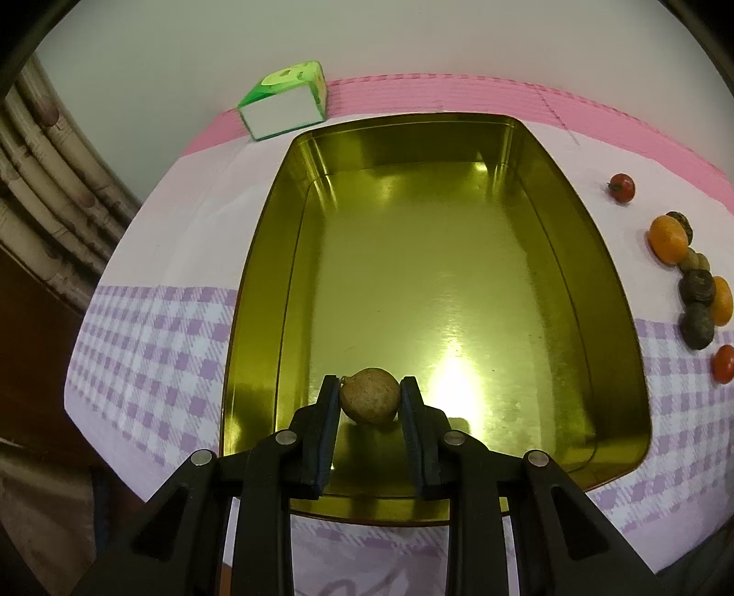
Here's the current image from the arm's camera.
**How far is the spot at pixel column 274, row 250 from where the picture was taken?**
15.1 cm.

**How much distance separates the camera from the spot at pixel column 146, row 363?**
17.2 cm.

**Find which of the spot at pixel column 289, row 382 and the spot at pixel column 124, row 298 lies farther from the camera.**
The spot at pixel column 124, row 298.

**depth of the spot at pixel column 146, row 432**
14.5 cm.

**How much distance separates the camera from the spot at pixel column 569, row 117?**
22.5 cm.

